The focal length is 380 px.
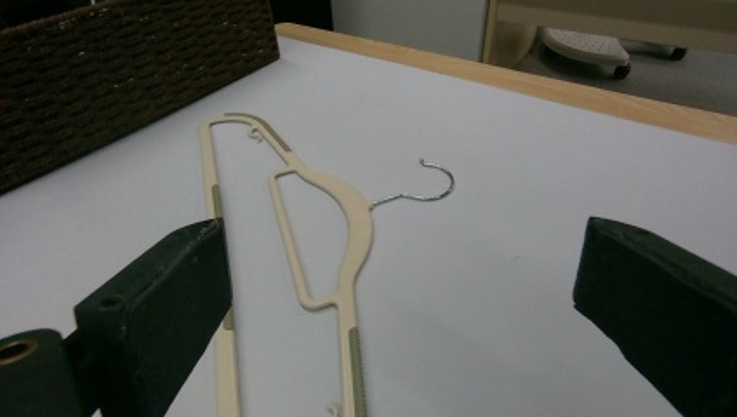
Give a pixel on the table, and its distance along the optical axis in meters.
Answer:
(336, 230), 0.293 meters

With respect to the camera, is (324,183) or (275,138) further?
(275,138)

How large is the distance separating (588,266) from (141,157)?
417mm

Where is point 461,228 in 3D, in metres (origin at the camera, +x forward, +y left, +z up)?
(0.284, -0.070, -0.015)

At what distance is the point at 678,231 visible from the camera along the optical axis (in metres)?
0.27

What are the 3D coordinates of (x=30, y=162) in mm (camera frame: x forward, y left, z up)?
(359, 323, 44)

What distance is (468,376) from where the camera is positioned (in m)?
0.21

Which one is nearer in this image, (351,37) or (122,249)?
(122,249)

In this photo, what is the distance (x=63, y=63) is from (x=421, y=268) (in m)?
0.38

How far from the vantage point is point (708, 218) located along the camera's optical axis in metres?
0.27

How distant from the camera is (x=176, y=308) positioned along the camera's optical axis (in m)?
0.07

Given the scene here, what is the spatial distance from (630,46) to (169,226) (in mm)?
2184

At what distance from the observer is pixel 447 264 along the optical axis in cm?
26.1

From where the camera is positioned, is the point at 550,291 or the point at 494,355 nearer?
the point at 494,355

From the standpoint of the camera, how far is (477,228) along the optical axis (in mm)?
283

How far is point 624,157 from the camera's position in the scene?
1.075ft

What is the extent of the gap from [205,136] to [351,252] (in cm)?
23.3

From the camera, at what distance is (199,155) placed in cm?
38.1
